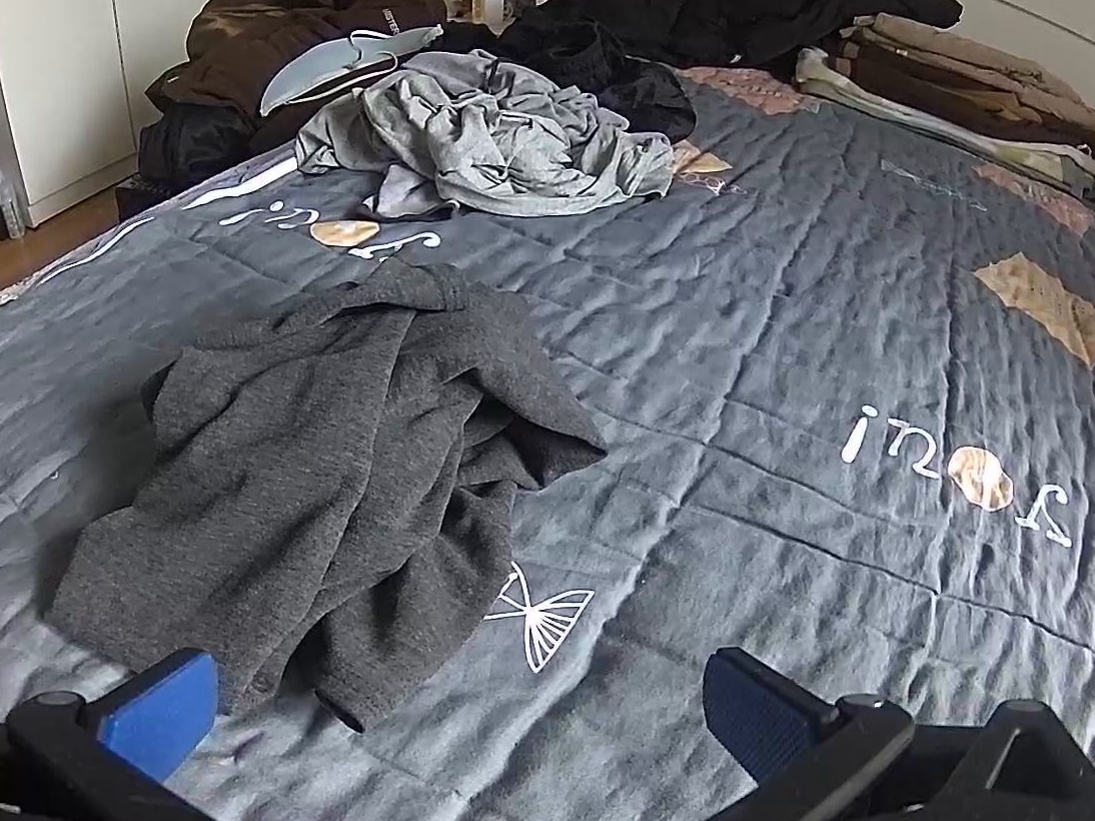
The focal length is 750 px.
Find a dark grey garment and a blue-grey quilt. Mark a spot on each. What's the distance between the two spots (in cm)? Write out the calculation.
Dark grey garment: at (348, 442), depth: about 33.4 cm
Blue-grey quilt: at (921, 424), depth: about 46.9 cm
Offset across the image: about 38.7 cm
Depth offset = 46.9 - 33.4 = 13.5 cm
Straight-line distance = sqrt(offset across the image^2 + depth offset^2) = sqrt(38.7^2 + 13.5^2) = 41.0 cm
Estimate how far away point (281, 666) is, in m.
0.32
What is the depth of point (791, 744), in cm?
9.3
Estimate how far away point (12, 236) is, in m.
1.66
